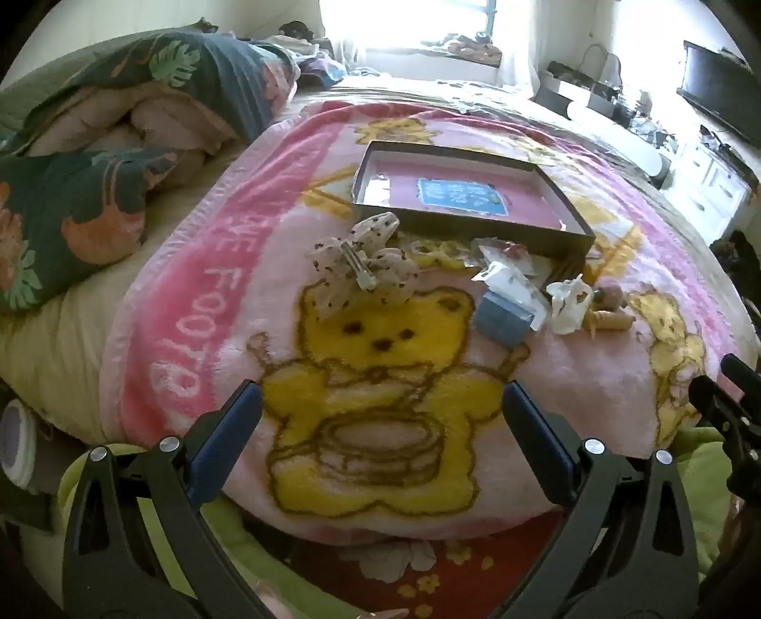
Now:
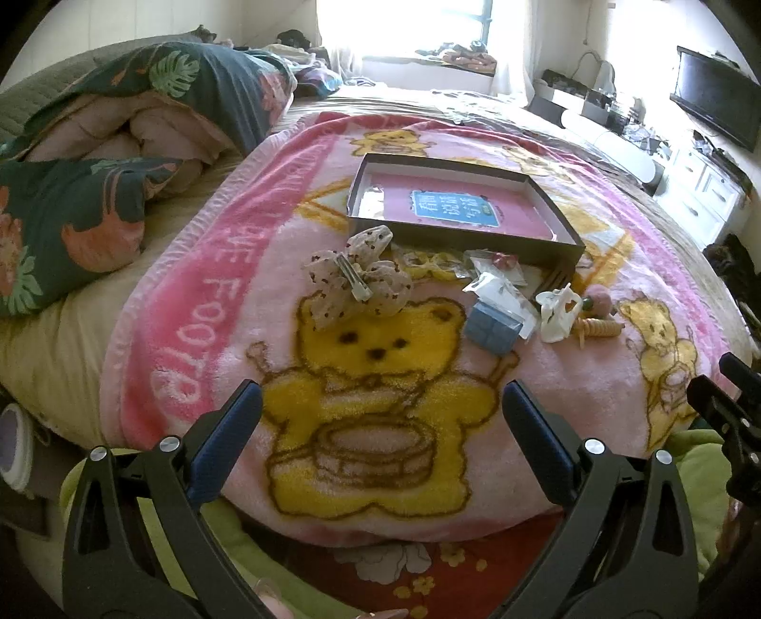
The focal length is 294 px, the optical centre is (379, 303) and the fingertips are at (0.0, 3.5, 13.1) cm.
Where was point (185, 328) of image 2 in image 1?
[185, 319]
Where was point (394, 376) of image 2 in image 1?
[400, 368]
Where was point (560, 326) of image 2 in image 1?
[571, 318]
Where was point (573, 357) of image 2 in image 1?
[584, 351]
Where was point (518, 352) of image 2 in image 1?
[528, 344]
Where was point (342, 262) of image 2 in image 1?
[346, 249]
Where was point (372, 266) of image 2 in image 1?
[378, 253]
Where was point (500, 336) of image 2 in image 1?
[511, 327]
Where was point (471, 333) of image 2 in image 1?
[480, 324]
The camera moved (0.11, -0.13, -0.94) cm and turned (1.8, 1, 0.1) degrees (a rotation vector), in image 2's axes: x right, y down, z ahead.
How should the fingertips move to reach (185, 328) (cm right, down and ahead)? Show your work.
In image 1: (185, 319)
Lens distortion: too large to triangulate
Depth ≈ 23.3 cm
Right of the camera ≈ -18.3 cm
Down from the camera ≈ 2.3 cm
Offset = (right, down, depth) - fingertips = (-18.3, 2.3, 23.3) - (0.0, 3.5, 13.1) = (-18.3, -1.2, 10.2) cm
Between the fingers? no
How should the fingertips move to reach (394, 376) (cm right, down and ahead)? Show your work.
In image 1: (400, 368)
Lens distortion: small
Corrected for the turn = (400, 368) rotated by (-1.8, -1, -0.1) degrees = (395, 378)
Disparity in y = 378 - 376 = 2 px, too small to triangulate
Depth ≈ 21.7 cm
Right of the camera = (x - centre x) × depth / focal length = (394 - 379) × 21.7 / 294 = 1.1 cm
Down from the camera = (y - centre y) × depth / focal length = (376 - 303) × 21.7 / 294 = 5.4 cm
Offset = (right, down, depth) - fingertips = (1.1, 5.4, 21.7) - (0.0, 3.5, 13.1) = (1.1, 1.9, 8.6) cm
Between the fingers? no
